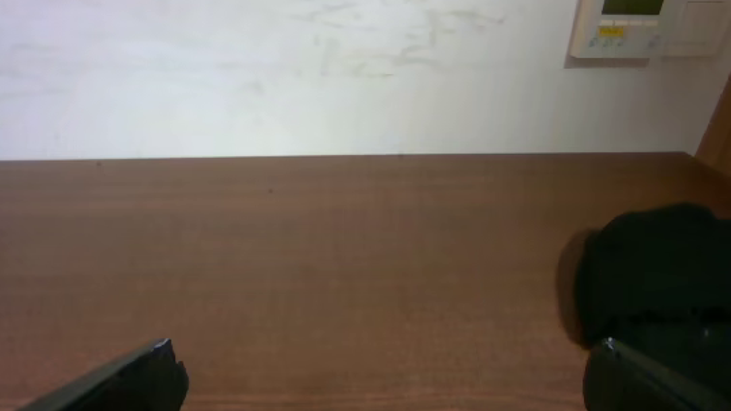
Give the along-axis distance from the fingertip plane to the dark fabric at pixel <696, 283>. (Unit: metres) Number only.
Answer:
0.196
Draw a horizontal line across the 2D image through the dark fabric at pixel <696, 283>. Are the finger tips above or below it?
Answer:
below
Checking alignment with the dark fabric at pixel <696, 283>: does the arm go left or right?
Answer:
right
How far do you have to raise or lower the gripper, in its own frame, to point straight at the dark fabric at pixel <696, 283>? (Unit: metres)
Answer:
0.117 down
